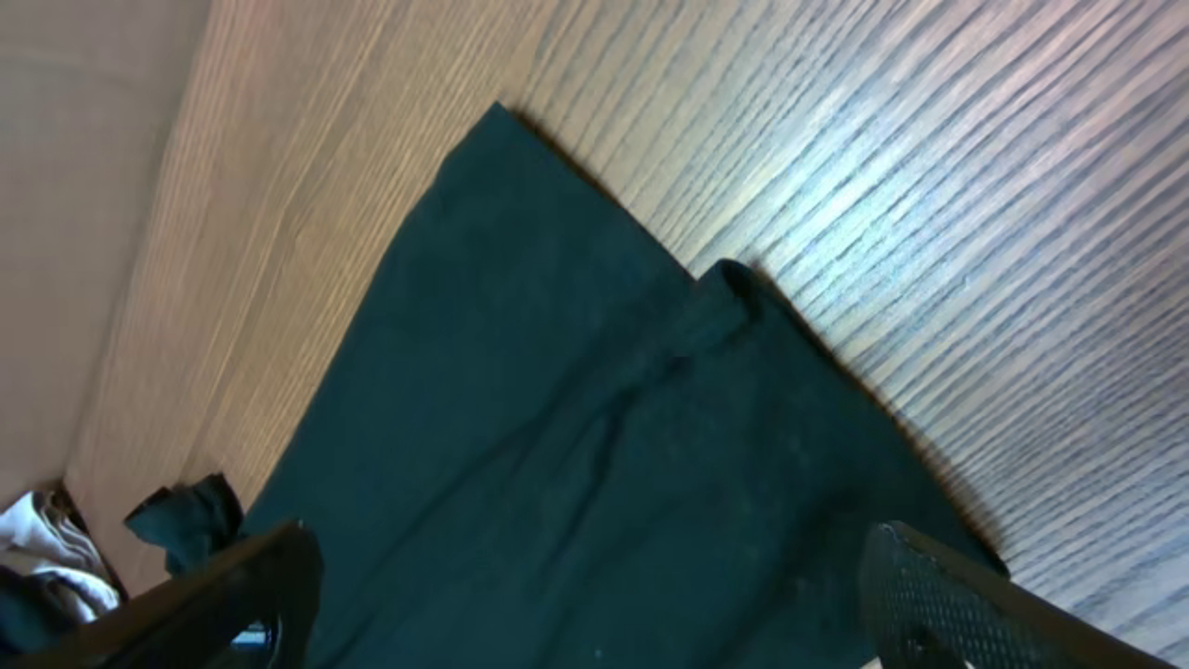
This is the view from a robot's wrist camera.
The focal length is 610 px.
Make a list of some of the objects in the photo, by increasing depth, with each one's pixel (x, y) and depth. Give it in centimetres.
1. dark green cloth: [532, 439]; 28.6 cm
2. dark green cloth: [190, 523]; 43.6 cm
3. white cloth: [38, 537]; 60.9 cm

